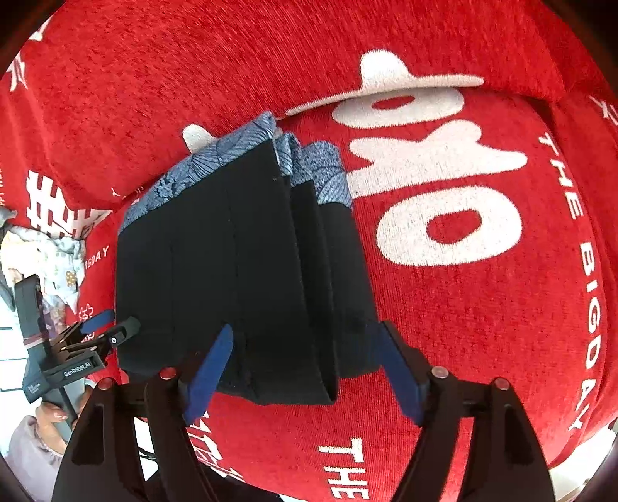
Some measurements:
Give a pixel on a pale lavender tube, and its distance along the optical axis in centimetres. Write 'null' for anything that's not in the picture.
null
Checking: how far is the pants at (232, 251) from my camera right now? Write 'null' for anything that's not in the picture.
Looks like 15.8cm.
